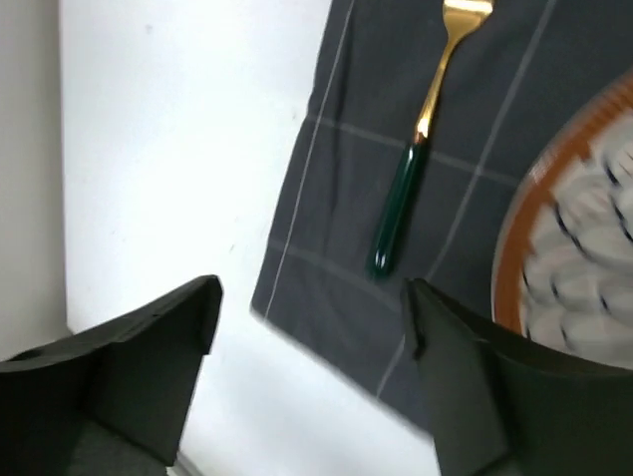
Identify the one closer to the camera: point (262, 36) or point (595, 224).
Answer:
Point (595, 224).
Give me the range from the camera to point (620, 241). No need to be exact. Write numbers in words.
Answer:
Sixteen centimetres.
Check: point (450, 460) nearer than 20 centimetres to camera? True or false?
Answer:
True.
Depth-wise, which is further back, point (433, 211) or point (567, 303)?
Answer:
Point (433, 211).
